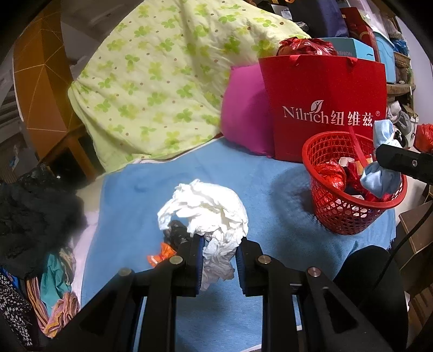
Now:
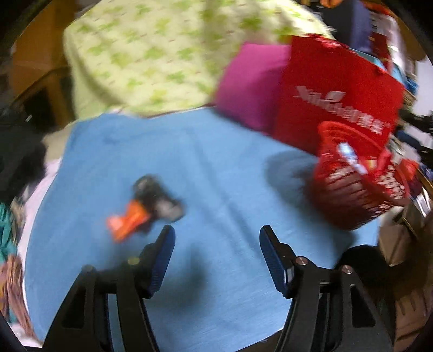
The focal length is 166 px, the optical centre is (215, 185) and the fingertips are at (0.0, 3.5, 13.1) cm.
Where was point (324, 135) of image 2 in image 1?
[307, 155]
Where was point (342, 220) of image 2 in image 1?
[340, 228]
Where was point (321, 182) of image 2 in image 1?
[315, 198]
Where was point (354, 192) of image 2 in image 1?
[339, 205]
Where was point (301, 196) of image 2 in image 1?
[303, 212]
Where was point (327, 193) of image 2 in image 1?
[321, 207]
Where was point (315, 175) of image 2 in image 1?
[311, 191]
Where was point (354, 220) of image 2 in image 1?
[351, 226]
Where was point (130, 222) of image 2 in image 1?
[165, 257]
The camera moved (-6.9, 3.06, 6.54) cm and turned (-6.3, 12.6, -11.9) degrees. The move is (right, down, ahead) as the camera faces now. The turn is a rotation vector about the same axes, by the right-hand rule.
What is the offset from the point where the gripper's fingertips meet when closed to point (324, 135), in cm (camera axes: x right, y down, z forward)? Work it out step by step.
In image 1: (307, 155)
Lens distortion: too large to triangulate
Depth ≈ 21.7 cm
Right of the camera ≈ 17.6 cm
Down from the camera ≈ -8.0 cm
From the fingertips = (right, down, depth) - fingertips = (17.6, -8.0, 21.7) - (0.0, 3.5, 13.1) = (17.6, -11.5, 8.6) cm
Between the fingers? no
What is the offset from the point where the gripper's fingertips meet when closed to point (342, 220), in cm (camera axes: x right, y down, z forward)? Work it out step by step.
In image 1: (340, 228)
Lens distortion: too large to triangulate
Depth ≈ 22.9 cm
Right of the camera ≈ 22.7 cm
Down from the camera ≈ 6.2 cm
From the fingertips = (right, down, depth) - fingertips = (22.7, 6.2, 22.9) - (0.0, 3.5, 13.1) = (22.7, 2.7, 9.8) cm
Between the fingers? no
